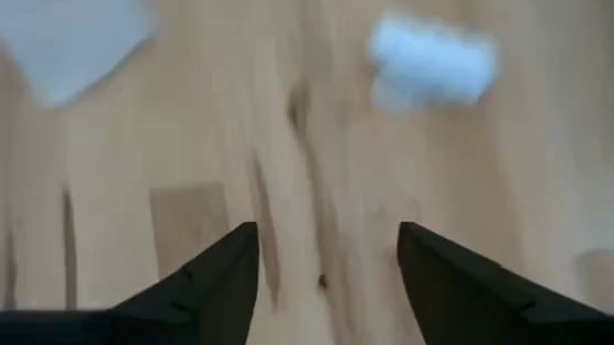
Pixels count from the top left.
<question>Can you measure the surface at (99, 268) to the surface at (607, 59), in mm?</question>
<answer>360</answer>
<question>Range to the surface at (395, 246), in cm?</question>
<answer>22.1</answer>
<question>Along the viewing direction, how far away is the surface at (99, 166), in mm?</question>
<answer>206</answer>
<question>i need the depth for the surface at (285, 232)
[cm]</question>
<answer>21.4</answer>
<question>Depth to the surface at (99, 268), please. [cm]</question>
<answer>19.9</answer>
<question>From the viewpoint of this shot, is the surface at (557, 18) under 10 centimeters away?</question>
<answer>No</answer>
